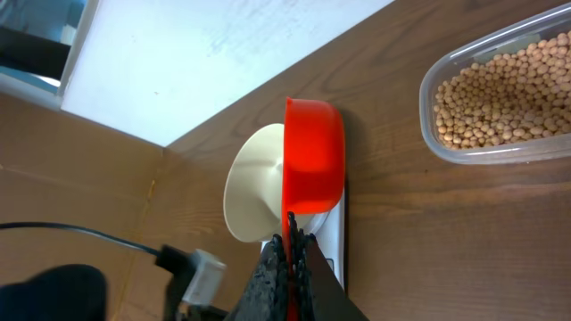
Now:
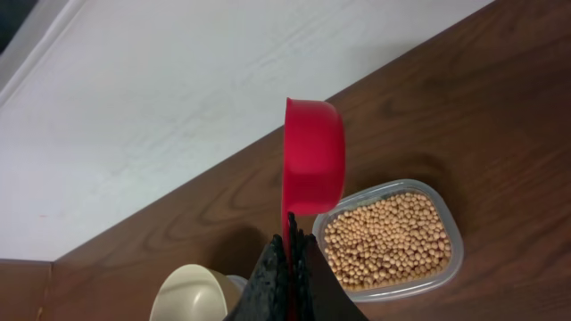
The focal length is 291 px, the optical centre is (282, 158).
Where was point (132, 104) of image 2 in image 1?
out of view
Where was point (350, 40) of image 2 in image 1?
out of view
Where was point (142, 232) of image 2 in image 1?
[234, 120]
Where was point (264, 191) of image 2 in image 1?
[363, 71]
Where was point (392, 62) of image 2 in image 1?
out of view
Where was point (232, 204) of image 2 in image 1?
[325, 88]
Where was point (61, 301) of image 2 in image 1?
[167, 177]
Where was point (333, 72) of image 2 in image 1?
out of view
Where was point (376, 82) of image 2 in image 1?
out of view
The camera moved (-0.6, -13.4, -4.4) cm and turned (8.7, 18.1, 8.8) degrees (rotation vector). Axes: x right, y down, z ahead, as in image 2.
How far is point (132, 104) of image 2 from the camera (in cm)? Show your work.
In image 1: out of view, so can't triangulate
Depth by eye ≈ 45.5 cm
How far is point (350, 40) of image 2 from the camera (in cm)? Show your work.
In image 1: out of view, so can't triangulate
Depth by eye ≈ 43.2 cm
